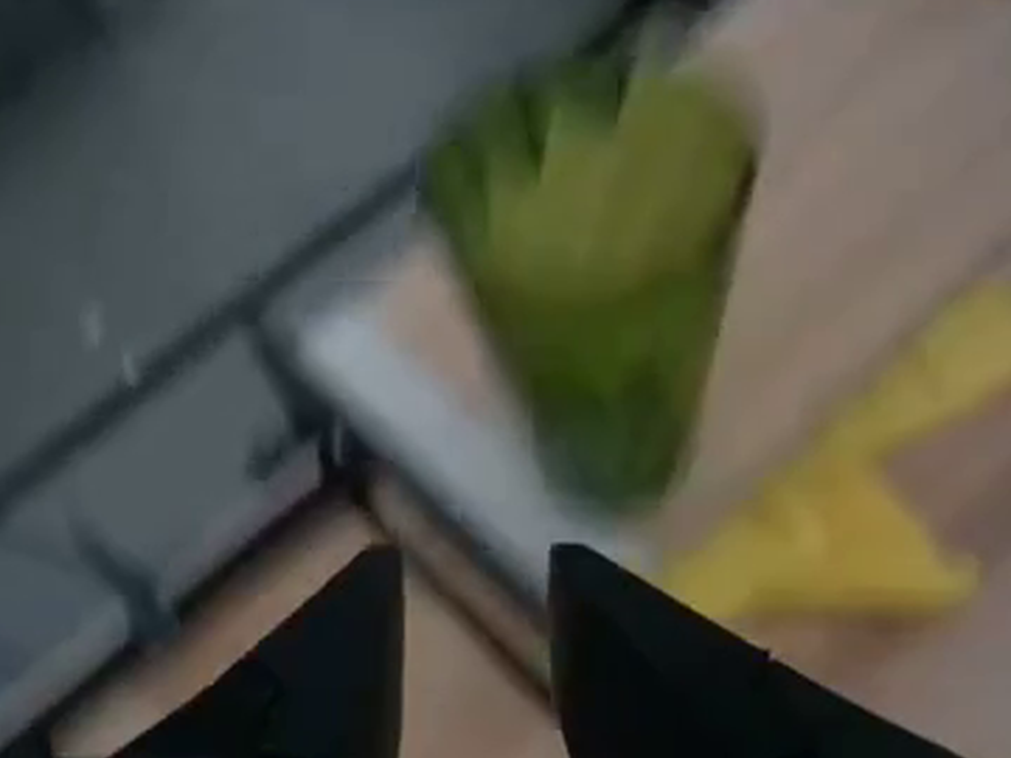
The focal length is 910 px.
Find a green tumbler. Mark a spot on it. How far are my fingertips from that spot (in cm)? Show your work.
Where the fingertips would meet: at (483, 596), depth: about 11.0 cm
Green tumbler: at (591, 175), depth: about 26.1 cm
Ahead = object depth - fingertip depth = 26.1 - 11.0 = 15.1 cm
Right of the fingertips: about 4.5 cm
Down from the fingertips: about -9.4 cm
Distance = sqrt(ahead^2 + right^2 + down^2) = sqrt(15.1^2 + 4.5^2 + (-9.4)^2) = 18.3 cm
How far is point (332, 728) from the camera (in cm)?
6.4
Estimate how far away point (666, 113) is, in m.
0.26
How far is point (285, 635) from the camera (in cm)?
7.7
